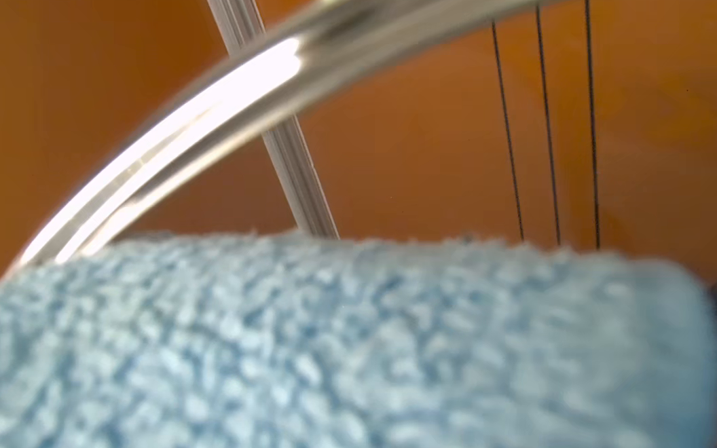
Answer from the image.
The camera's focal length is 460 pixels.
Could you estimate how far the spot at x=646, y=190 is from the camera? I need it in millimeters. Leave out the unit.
409
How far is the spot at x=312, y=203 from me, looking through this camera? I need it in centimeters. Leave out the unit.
74.0
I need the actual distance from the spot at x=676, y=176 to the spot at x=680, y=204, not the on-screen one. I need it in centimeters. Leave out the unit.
2.3
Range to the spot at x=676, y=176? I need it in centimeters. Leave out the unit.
39.0
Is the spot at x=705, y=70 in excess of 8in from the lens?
yes
